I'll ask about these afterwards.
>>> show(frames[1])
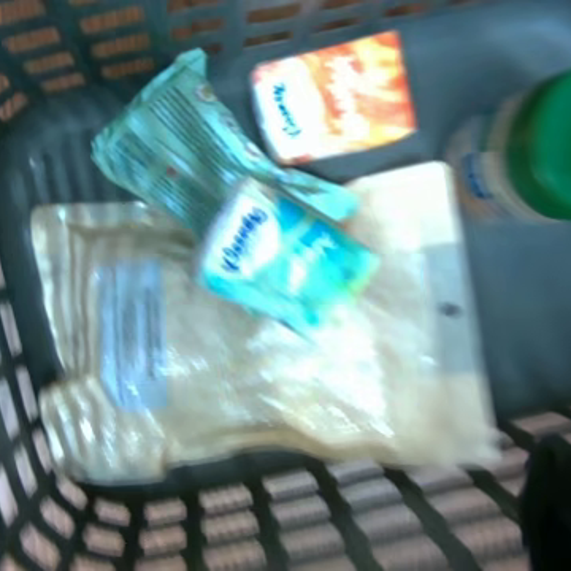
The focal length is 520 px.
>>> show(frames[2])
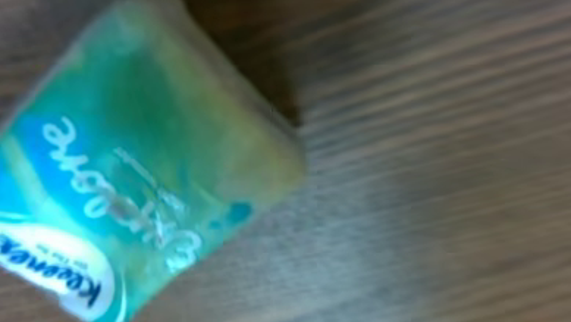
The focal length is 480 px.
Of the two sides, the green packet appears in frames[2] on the left.
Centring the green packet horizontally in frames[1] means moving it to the right.
